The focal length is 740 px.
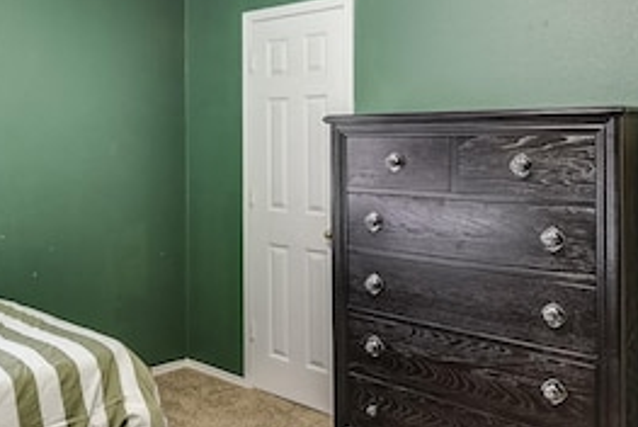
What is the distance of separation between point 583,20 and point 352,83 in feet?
3.38

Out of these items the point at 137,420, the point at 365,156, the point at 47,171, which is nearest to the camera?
the point at 137,420

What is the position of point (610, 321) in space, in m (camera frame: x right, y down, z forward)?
(0.84, 0.30, 2.45)

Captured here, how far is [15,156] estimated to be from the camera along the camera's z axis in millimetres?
3352

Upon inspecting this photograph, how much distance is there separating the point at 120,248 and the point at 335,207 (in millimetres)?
1451

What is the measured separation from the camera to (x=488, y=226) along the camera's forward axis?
2.61 meters

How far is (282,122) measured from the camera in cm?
377

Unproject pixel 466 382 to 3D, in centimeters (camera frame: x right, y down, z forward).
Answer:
(48, 56, 273)

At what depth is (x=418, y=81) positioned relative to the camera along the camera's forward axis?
10.8ft

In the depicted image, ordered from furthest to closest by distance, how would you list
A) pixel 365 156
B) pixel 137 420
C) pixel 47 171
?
pixel 47 171 > pixel 365 156 > pixel 137 420

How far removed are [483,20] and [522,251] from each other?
1037 millimetres

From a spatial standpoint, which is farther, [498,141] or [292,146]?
[292,146]

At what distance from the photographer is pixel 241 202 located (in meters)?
3.98

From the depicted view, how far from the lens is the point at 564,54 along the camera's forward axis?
2903 mm

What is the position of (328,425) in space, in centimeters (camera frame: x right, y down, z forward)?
(1, 96, 358)

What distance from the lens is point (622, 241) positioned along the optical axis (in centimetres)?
241

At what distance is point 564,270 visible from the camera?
251 centimetres

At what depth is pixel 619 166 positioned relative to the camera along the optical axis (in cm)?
238

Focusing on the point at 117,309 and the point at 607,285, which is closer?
the point at 607,285

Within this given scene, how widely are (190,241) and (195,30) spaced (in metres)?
1.23

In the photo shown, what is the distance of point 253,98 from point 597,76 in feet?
5.53

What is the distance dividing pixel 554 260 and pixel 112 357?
145cm
